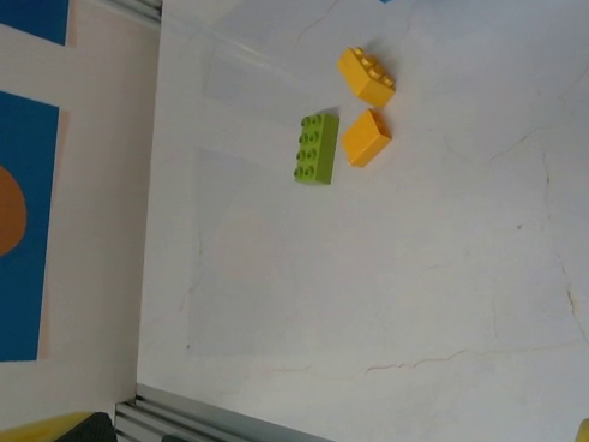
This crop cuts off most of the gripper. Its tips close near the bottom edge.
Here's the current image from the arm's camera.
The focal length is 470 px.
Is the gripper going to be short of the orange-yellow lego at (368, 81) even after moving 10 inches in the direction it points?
Yes.
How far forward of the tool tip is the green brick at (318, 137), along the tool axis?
14.6 inches.
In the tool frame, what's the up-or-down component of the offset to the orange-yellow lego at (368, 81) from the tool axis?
1.4 inches up.
